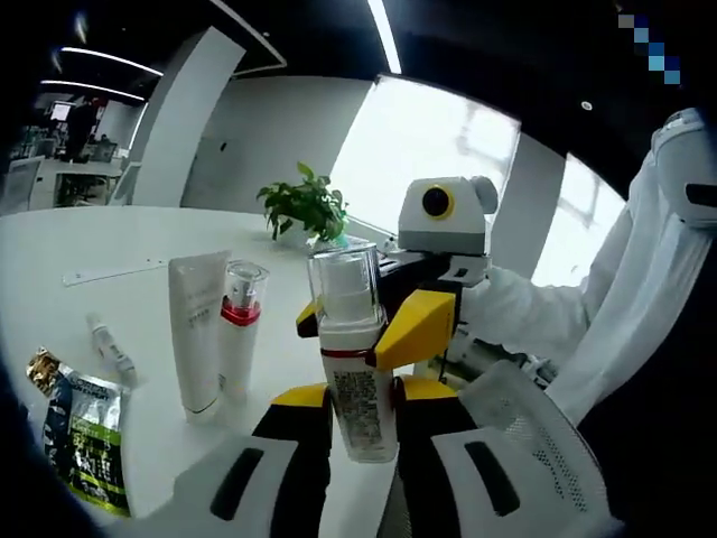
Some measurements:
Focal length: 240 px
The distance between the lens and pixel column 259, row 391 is 0.25 m.
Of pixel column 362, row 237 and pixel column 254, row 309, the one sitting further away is pixel column 362, row 237.
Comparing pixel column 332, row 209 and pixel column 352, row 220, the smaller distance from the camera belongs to pixel column 332, row 209.
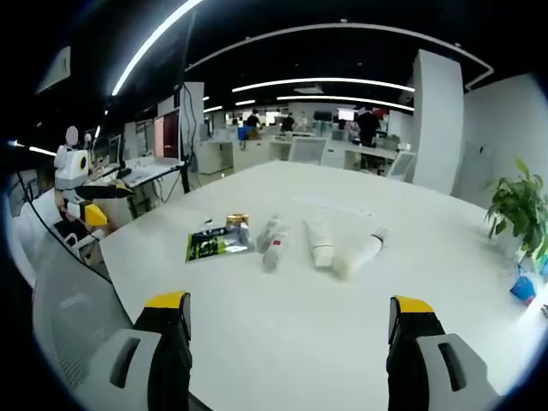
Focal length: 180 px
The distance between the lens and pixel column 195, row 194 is 0.69 m.
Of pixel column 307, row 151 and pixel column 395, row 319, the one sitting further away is pixel column 307, row 151.
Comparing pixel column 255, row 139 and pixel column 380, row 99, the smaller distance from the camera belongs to pixel column 255, row 139.
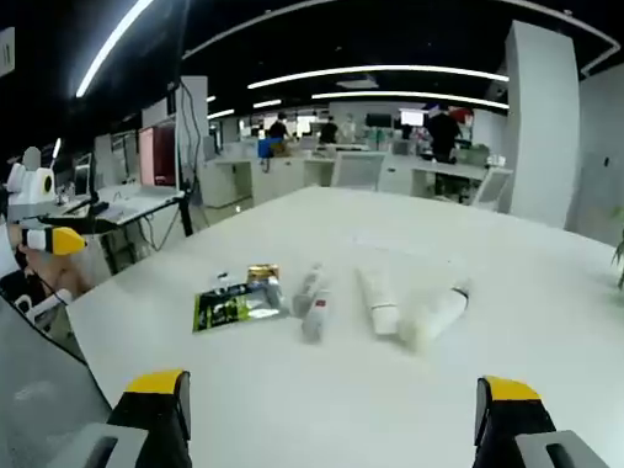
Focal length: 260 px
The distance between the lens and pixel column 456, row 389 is 0.23 m.
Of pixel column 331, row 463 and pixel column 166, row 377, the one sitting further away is pixel column 331, row 463.
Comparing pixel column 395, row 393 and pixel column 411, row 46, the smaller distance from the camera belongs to pixel column 395, row 393.
